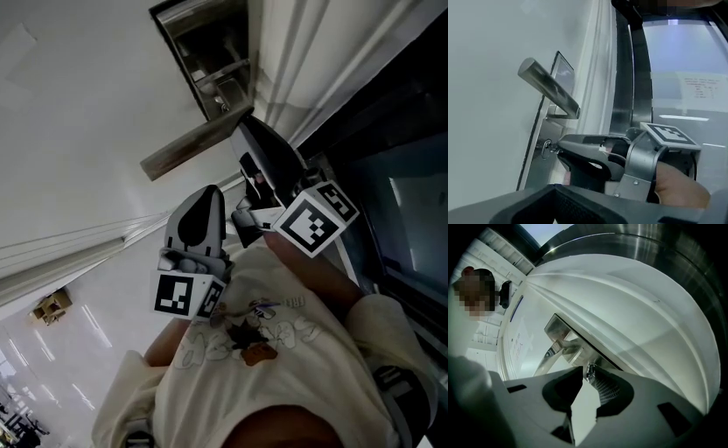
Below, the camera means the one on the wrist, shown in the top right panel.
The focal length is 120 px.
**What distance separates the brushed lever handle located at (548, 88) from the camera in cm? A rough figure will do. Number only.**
13

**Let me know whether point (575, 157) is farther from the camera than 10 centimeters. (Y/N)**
Y.

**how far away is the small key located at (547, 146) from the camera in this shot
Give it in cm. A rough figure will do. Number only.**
20

